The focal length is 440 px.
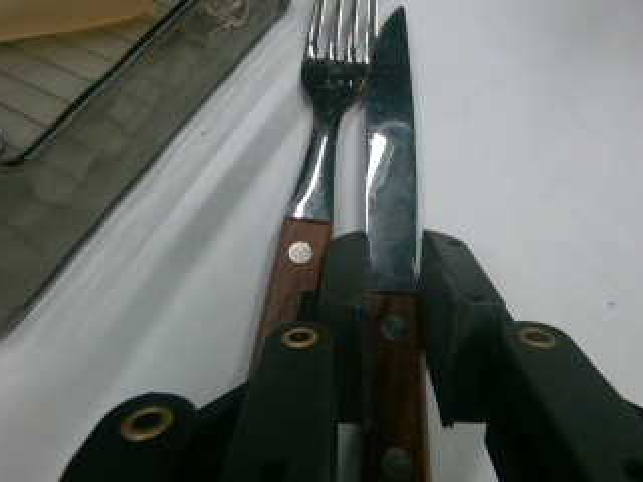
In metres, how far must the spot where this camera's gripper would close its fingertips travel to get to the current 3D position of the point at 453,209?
0.027

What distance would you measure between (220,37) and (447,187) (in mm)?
82

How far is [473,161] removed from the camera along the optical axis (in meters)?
0.129

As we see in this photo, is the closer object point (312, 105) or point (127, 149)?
point (127, 149)

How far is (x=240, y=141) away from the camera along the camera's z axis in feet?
0.445

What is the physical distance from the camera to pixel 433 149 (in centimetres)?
13.2

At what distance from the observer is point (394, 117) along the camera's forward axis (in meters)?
0.132

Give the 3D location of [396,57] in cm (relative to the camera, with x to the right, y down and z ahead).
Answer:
(2.5, -6.2, 14.5)

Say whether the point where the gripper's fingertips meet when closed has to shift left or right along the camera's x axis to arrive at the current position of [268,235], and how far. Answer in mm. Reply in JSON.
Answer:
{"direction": "left", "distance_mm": 32}

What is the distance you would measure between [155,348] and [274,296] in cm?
3.8

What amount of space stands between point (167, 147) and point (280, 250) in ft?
0.174

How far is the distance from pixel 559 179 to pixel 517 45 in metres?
0.058

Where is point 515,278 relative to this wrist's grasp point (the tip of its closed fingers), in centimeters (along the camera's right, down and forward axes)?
(3.4, 0.3, 0.0)

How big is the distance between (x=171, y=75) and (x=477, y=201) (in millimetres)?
92

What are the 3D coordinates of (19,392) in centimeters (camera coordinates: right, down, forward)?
(-7.0, 3.5, 10.6)

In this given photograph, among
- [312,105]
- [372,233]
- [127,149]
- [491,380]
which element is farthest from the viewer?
[312,105]

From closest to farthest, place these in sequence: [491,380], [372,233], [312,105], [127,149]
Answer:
[491,380], [372,233], [127,149], [312,105]

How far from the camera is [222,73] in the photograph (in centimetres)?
14.2

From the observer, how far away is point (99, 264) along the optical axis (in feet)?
0.392

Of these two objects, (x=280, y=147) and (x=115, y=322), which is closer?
(x=115, y=322)

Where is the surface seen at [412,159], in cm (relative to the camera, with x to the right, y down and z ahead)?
(2.6, -2.3, 12.4)

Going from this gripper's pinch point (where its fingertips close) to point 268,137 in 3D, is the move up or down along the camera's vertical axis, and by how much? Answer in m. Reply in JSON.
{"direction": "up", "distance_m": 0.039}

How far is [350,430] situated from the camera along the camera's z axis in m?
0.084

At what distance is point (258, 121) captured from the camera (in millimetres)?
139

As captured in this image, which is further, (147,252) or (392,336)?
(147,252)

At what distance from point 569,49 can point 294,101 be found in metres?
0.100

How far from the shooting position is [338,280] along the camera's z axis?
80 millimetres
